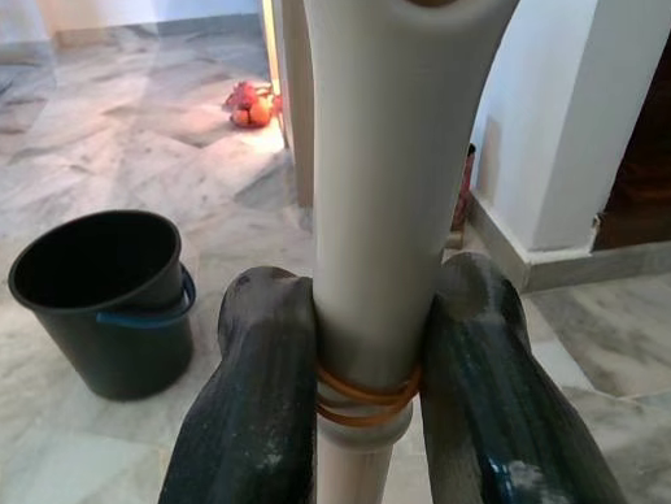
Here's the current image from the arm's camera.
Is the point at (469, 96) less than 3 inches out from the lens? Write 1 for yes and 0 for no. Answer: 1
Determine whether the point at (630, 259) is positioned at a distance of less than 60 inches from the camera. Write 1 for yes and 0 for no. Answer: 1
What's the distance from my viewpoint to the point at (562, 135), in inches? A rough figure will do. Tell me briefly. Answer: Around 38 inches.
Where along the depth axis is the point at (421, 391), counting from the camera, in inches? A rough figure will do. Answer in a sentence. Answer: That's 3 inches.
